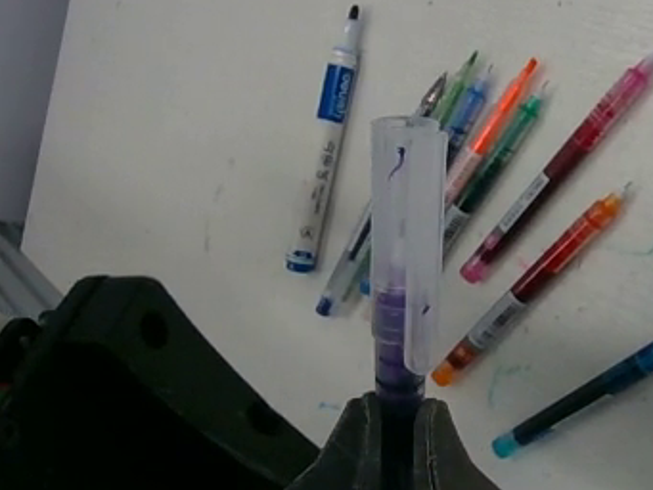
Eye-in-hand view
the spot at <35, 209> depth from viewpoint: 67.1 cm.
distance to the spot at <228, 288> minus distance to the spot at <617, 448>: 18.7 cm.
the spot at <309, 121> minus the spot at <194, 364> depth: 25.1 cm.
nearer to lens (the spot at <632, 217> / the spot at <230, 39>): The spot at <632, 217>.
the spot at <617, 448> ↔ the spot at <309, 121> distance: 23.4 cm.
